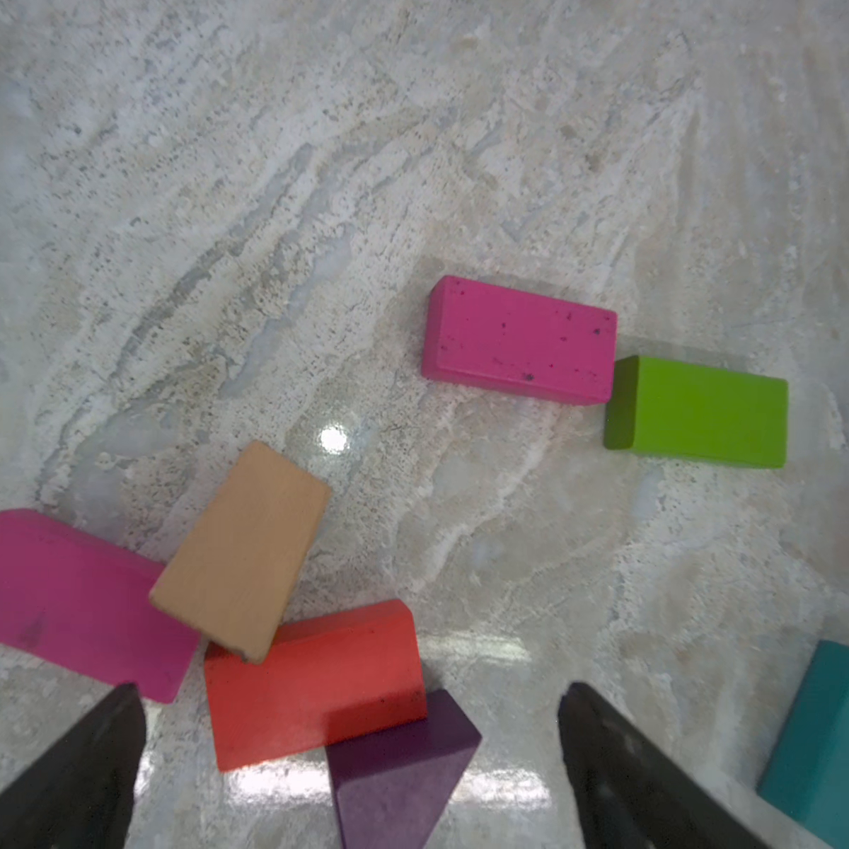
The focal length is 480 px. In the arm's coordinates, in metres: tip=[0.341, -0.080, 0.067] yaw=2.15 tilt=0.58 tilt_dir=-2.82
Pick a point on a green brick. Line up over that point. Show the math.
Green brick: at (696, 412)
Where the gripper would land: (331, 634)
Gap right in the picture ≈ 0.122 m
Gap up in the picture ≈ 0.062 m
Picture right, in the arm's axes = (cos(yaw), sin(yaw)) = (cos(2.15), sin(2.15)) = (-0.547, 0.837)
Picture up, in the arm's axes = (-sin(yaw), cos(yaw)) = (-0.837, -0.547)
Move = gap right × picture right + gap up × picture up = 0.122 × (-0.547, 0.837) + 0.062 × (-0.837, -0.547) = (-0.119, 0.068) m
Target = tip + move = (0.341, -0.080) + (-0.119, 0.068) = (0.222, -0.012) m
Distance to move = √((-0.119)² + 0.068²) = 0.137 m
Already lined up (within 0.02 m)? 0.137 ≥ 0.02, so no
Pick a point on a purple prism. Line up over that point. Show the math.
Purple prism: at (402, 778)
Where the gripper would land: (331, 634)
Gap right in the picture ≈ 0.018 m
Gap up in the picture ≈ -0.032 m
Picture right, in the arm's axes = (cos(yaw), sin(yaw)) = (cos(2.15), sin(2.15)) = (-0.547, 0.837)
Picture up, in the arm's axes = (-sin(yaw), cos(yaw)) = (-0.837, -0.547)
Move = gap right × picture right + gap up × picture up = 0.018 × (-0.547, 0.837) + (-0.032) × (-0.837, -0.547) = (0.017, 0.033) m
Target = tip + move = (0.341, -0.080) + (0.017, 0.033) = (0.358, -0.047) m
Distance to move = √(0.017² + 0.033²) = 0.037 m
Already lined up (within 0.02 m)? 0.037 ≥ 0.02, so no
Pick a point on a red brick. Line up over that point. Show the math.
Red brick: at (314, 683)
Where the gripper would land: (331, 634)
Gap right in the picture ≈ -0.005 m
Gap up in the picture ≈ -0.013 m
Picture right, in the arm's axes = (cos(yaw), sin(yaw)) = (cos(2.15), sin(2.15)) = (-0.547, 0.837)
Picture up, in the arm's axes = (-sin(yaw), cos(yaw)) = (-0.837, -0.547)
Move = gap right × picture right + gap up × picture up = -0.005 × (-0.547, 0.837) + (-0.013) × (-0.837, -0.547) = (0.014, 0.003) m
Target = tip + move = (0.341, -0.080) + (0.014, 0.003) = (0.355, -0.077) m
Distance to move = √(0.014² + 0.003²) = 0.014 m
Already lined up (within 0.02 m)? 0.014 < 0.02, so yes
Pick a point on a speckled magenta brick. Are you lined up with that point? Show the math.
Speckled magenta brick: at (520, 341)
Where the gripper would land: (331, 634)
Gap right in the picture ≈ 0.059 m
Gap up in the picture ≈ 0.082 m
Picture right, in the arm's axes = (cos(yaw), sin(yaw)) = (cos(2.15), sin(2.15)) = (-0.547, 0.837)
Picture up, in the arm's axes = (-sin(yaw), cos(yaw)) = (-0.837, -0.547)
Move = gap right × picture right + gap up × picture up = 0.059 × (-0.547, 0.837) + 0.082 × (-0.837, -0.547) = (-0.101, 0.005) m
Target = tip + move = (0.341, -0.080) + (-0.101, 0.005) = (0.240, -0.075) m
Distance to move = √((-0.101)² + 0.005²) = 0.101 m
Lined up (within 0.02 m)? 0.101 ≥ 0.02, so no
